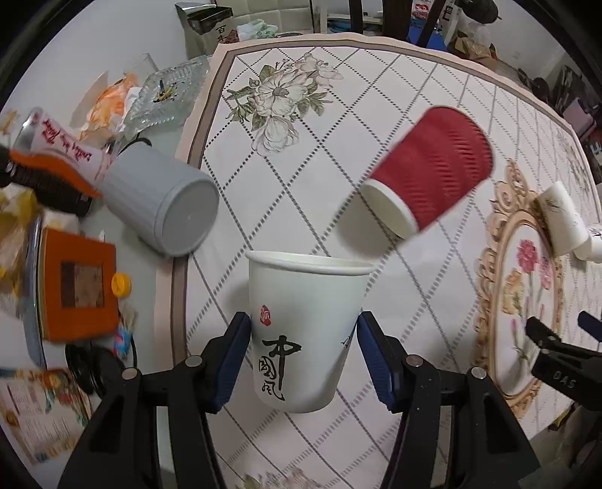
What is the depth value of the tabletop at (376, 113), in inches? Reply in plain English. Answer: The tabletop at (376, 113) lies at roughly 8.9 inches from the camera.
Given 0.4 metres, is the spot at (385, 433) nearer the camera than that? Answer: yes
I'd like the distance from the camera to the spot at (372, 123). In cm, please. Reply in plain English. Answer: The distance from the camera to the spot at (372, 123) is 22.5 centimetres.
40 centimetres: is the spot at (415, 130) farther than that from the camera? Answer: no
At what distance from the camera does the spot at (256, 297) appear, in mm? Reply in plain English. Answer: Relative to the camera, the spot at (256, 297) sits at a depth of 108 millimetres.
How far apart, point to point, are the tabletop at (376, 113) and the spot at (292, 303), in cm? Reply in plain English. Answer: Going straight from the tabletop at (376, 113) to the spot at (292, 303) covers 24.6 centimetres.
